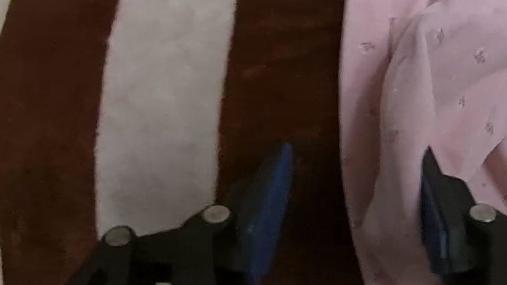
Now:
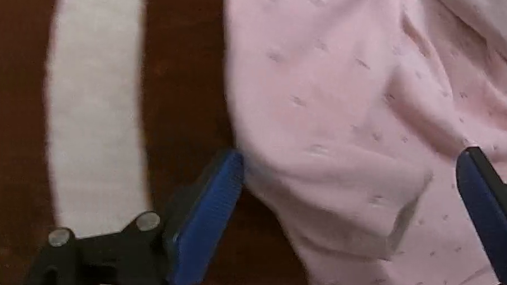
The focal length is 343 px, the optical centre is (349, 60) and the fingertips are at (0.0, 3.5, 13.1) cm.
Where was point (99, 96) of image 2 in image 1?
[169, 88]
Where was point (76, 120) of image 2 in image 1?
[137, 113]
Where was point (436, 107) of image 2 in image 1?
out of view
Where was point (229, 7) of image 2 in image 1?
[348, 21]
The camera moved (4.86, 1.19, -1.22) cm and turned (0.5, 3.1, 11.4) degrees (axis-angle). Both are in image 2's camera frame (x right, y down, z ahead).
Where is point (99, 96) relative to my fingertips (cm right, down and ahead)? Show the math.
Same point in image 1: (169, 88)
Lens distortion: too large to triangulate
Depth by eye ≈ 14.4 cm
Right of the camera ≈ -13.1 cm
Down from the camera ≈ 1.9 cm
Offset = (right, down, depth) - fingertips = (-13.1, 1.9, 14.4) - (0.0, 3.5, 13.1) = (-13.1, -1.6, 1.3) cm
If I closed now, would that point be between the fingertips? no
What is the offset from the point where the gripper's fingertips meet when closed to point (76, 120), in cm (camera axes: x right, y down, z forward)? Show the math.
Same point in image 1: (137, 113)
Lens distortion: too large to triangulate
Depth by eye ≈ 13.5 cm
Right of the camera ≈ -14.2 cm
Down from the camera ≈ 3.1 cm
Offset = (right, down, depth) - fingertips = (-14.2, 3.1, 13.5) - (0.0, 3.5, 13.1) = (-14.2, -0.4, 0.4) cm
If I closed now, would that point be between the fingertips? no
